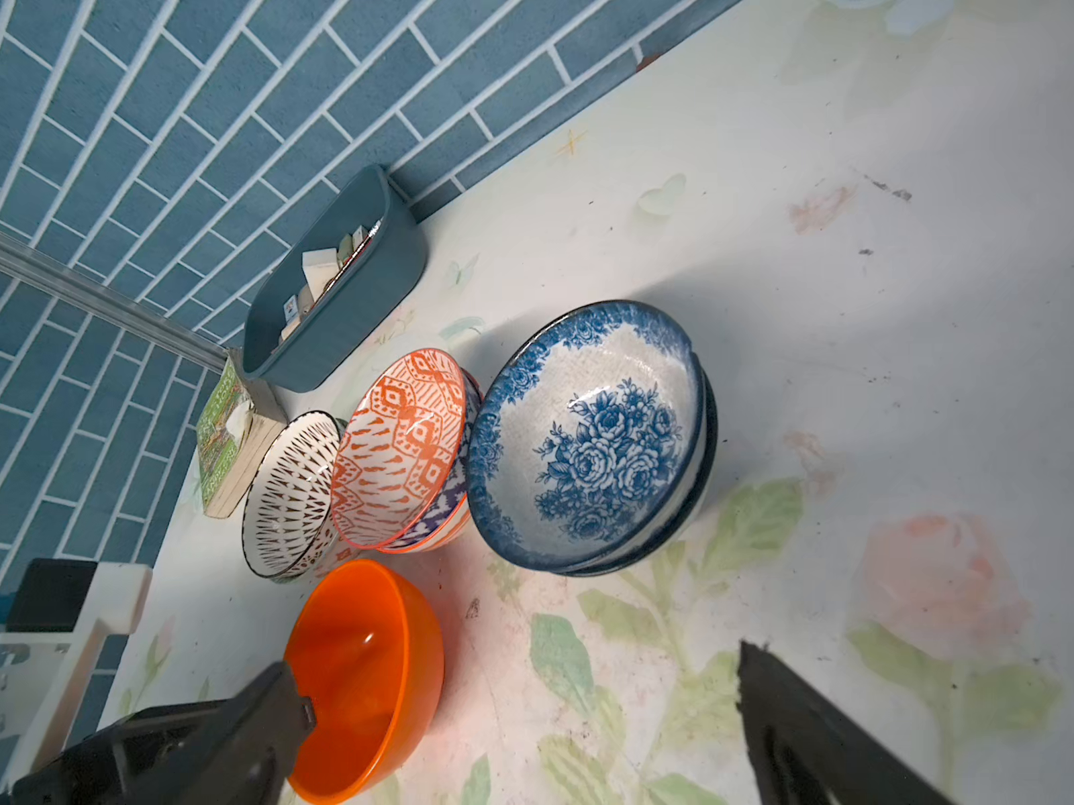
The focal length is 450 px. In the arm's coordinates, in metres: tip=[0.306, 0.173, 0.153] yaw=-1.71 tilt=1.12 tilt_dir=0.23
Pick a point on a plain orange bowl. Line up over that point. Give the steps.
Plain orange bowl: at (365, 644)
Where the gripper would land: (710, 693)
Gap right in the picture ≈ -0.201 m
Gap up in the picture ≈ 0.025 m
Picture right, in the arm's axes = (cos(yaw), sin(yaw)) = (cos(-1.71), sin(-1.71)) = (-0.139, -0.990)
Picture up, in the arm's axes = (-sin(yaw), cos(yaw)) = (0.990, -0.139)
Move = gap right × picture right + gap up × picture up = -0.201 × (-0.139, -0.990) + 0.025 × (0.990, -0.139) = (0.053, 0.196) m
Target = tip + move = (0.306, 0.173) + (0.053, 0.196) = (0.359, 0.369) m
Distance to move = √(0.053² + 0.196²) = 0.203 m
Already lined up (within 0.02 m)? 0.203 ≥ 0.02, so no
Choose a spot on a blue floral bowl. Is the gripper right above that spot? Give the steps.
Blue floral bowl: at (589, 426)
Where the gripper would land: (710, 693)
Gap right in the picture ≈ -0.030 m
Gap up in the picture ≈ 0.118 m
Picture right, in the arm's axes = (cos(yaw), sin(yaw)) = (cos(-1.71), sin(-1.71)) = (-0.139, -0.990)
Picture up, in the arm's axes = (-sin(yaw), cos(yaw)) = (0.990, -0.139)
Move = gap right × picture right + gap up × picture up = -0.030 × (-0.139, -0.990) + 0.118 × (0.990, -0.139) = (0.121, 0.013) m
Target = tip + move = (0.306, 0.173) + (0.121, 0.013) = (0.427, 0.186) m
Distance to move = √(0.121² + 0.013²) = 0.122 m
Lined up (within 0.02 m)? 0.122 ≥ 0.02, so no
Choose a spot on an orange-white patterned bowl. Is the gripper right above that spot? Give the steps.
Orange-white patterned bowl: at (401, 443)
Where the gripper would land: (710, 693)
Gap right in the picture ≈ -0.171 m
Gap up in the picture ≈ 0.145 m
Picture right, in the arm's axes = (cos(yaw), sin(yaw)) = (cos(-1.71), sin(-1.71)) = (-0.139, -0.990)
Picture up, in the arm's axes = (-sin(yaw), cos(yaw)) = (0.990, -0.139)
Move = gap right × picture right + gap up × picture up = -0.171 × (-0.139, -0.990) + 0.145 × (0.990, -0.139) = (0.167, 0.149) m
Target = tip + move = (0.306, 0.173) + (0.167, 0.149) = (0.473, 0.322) m
Distance to move = √(0.167² + 0.149²) = 0.224 m
Lined up (within 0.02 m)? 0.224 ≥ 0.02, so no
